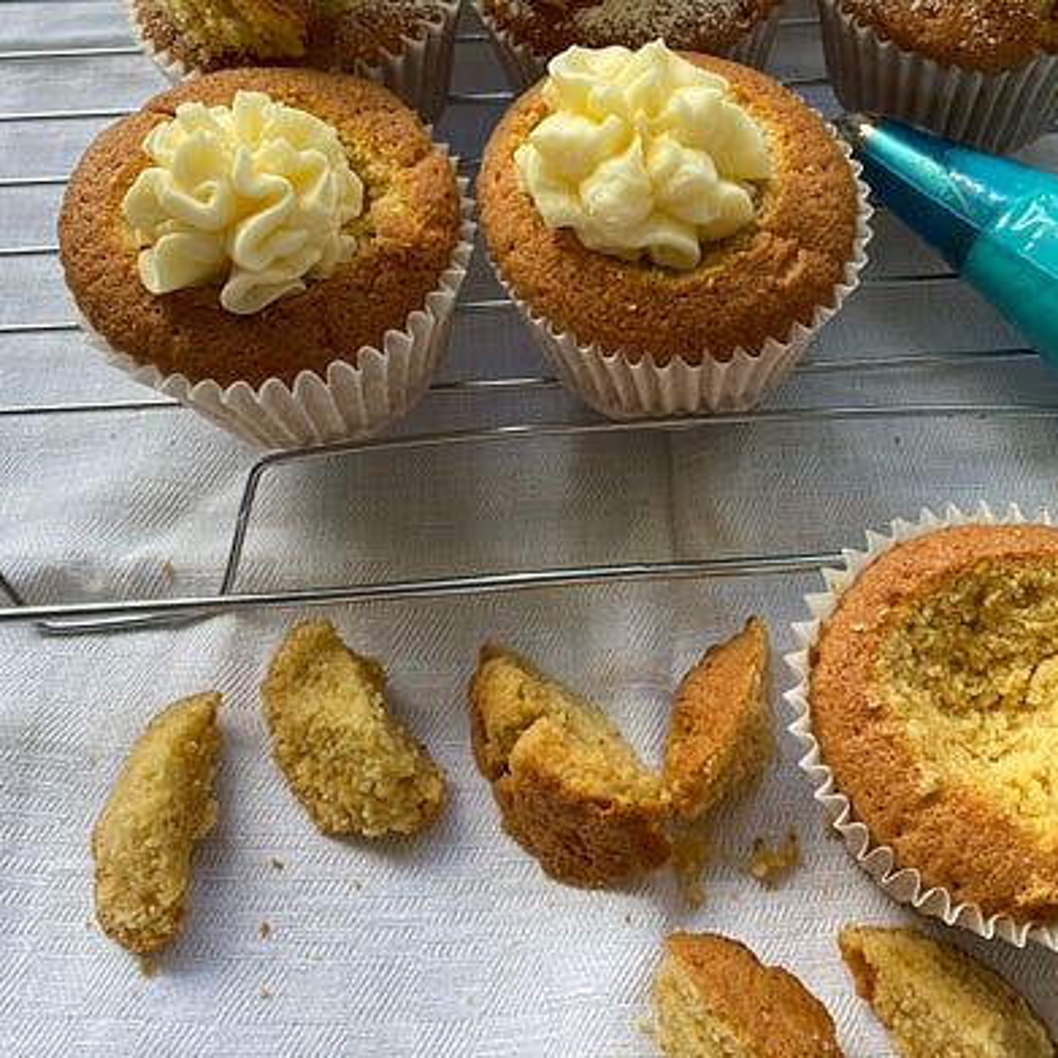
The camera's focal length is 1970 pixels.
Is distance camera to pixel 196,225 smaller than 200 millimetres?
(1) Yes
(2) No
(2) No
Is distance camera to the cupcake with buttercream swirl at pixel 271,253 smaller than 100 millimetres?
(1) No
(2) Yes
(1) No
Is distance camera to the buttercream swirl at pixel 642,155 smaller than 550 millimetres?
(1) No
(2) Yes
(2) Yes
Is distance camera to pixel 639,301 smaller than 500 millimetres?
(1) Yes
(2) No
(1) Yes
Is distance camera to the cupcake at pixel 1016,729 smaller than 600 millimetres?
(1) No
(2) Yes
(2) Yes
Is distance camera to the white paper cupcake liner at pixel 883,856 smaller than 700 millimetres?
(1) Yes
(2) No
(1) Yes
